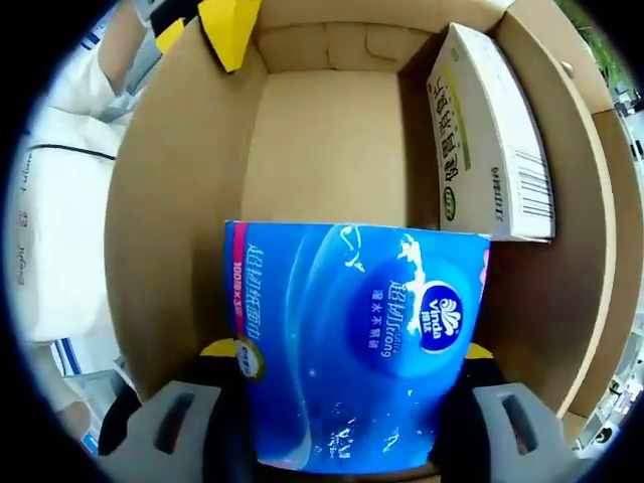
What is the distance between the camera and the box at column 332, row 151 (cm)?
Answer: Approximately 11.8 cm
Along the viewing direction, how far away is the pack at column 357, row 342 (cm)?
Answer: Approximately 5.5 cm
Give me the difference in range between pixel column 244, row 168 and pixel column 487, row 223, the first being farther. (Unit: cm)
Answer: Approximately 5.0 cm
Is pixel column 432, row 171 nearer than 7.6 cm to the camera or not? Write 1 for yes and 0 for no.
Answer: 0
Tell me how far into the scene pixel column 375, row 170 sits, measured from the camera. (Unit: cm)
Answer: Approximately 11.8 cm
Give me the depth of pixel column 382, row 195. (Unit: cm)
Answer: Approximately 11.8 cm
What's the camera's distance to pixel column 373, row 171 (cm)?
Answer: Approximately 11.8 cm
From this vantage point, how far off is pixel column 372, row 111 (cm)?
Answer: Approximately 11.8 cm
